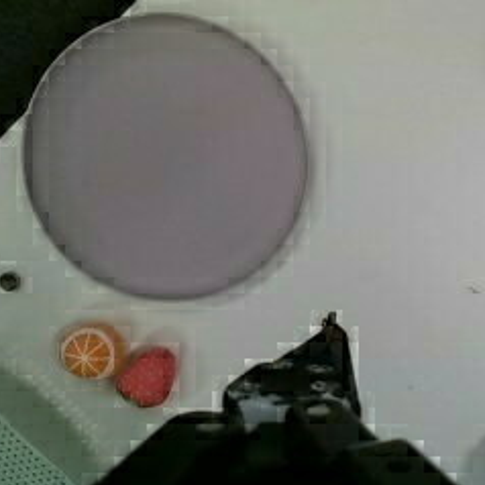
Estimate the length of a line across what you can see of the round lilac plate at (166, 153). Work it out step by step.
Actual span ≈ 22.2 cm
Opposite edges: (25, 155), (306, 155)
Span in the image = 306 - 25 = 281 px
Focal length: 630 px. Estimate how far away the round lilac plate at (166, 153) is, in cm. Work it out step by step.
Distance from the camera = focal length · actual span / span in the image = 630 · 22.2 / 281 = 49.8 cm
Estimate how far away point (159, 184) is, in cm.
50.3
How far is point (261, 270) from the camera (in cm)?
52.2
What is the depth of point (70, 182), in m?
0.494
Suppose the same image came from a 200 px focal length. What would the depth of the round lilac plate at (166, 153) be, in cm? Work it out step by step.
Distance from the camera = focal length · actual span / span in the image = 200 · 22.2 / 281 = 15.8 cm
